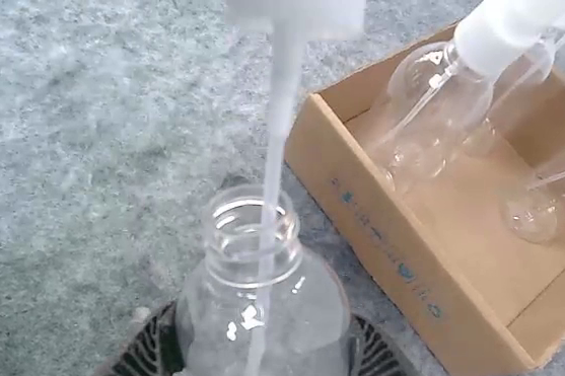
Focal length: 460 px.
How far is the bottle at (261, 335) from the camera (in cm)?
12.3
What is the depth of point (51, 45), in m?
0.259
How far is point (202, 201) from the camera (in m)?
0.240
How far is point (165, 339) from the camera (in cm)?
12.0
